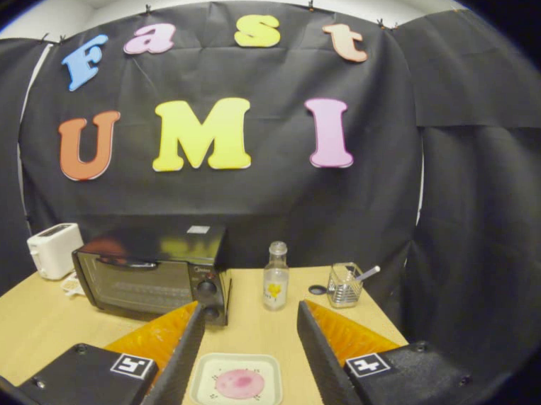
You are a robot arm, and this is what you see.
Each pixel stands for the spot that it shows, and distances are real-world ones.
The straight-line distance between the point at (x=135, y=68) and the point at (x=396, y=93) is 114 cm.
The point at (x=157, y=81) lies at roughly 69 cm from the camera.
Between the point at (x=393, y=166) and the point at (x=249, y=287), the lens is nearest to the point at (x=249, y=287).
In terms of distance to the camera, between the point at (x=77, y=237) and the point at (x=396, y=93) the larger belongs to the point at (x=396, y=93).
